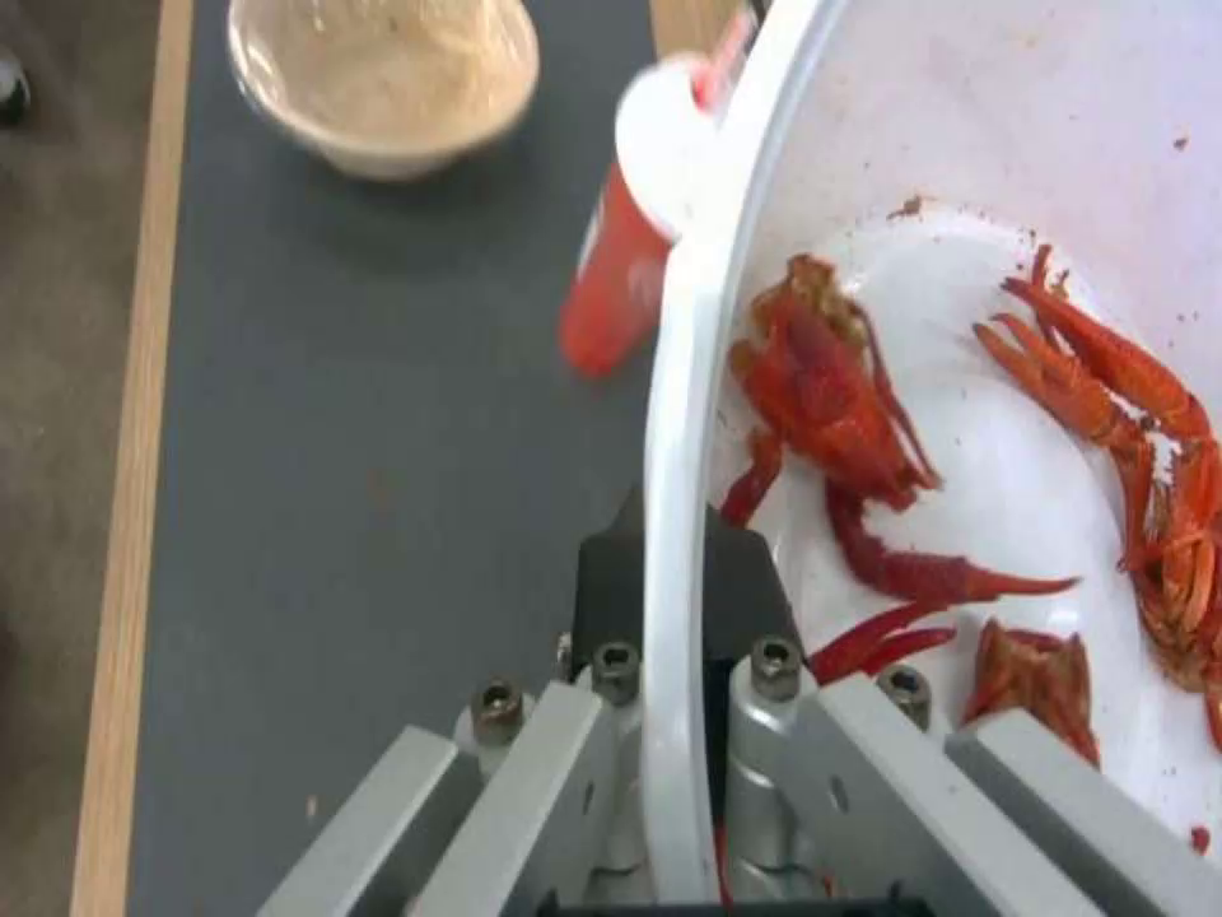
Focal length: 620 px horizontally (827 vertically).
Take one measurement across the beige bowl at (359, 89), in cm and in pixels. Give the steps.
Real size ≈ 19.3 cm
Edges: (242, 89), (533, 89)
Size in pixels = 533 - 242 = 291 px
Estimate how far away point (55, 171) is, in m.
1.070
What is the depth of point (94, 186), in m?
1.087
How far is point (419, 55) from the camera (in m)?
0.487
